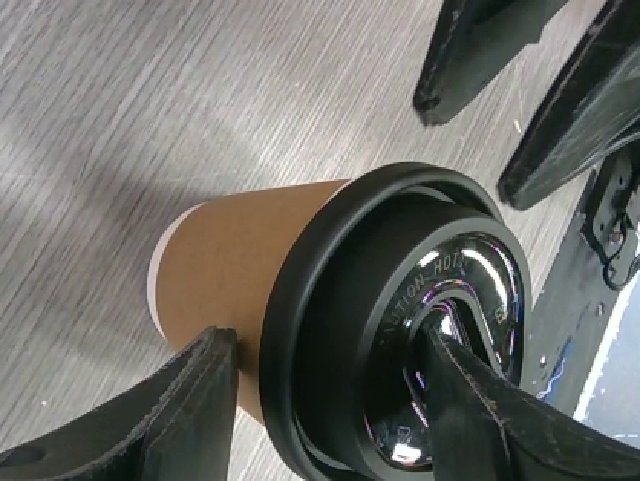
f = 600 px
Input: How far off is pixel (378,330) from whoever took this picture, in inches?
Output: 5.2 inches
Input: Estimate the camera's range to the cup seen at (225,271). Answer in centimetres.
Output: 16.0 centimetres
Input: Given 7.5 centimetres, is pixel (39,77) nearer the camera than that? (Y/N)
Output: N
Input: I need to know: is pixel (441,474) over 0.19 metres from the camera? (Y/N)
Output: N
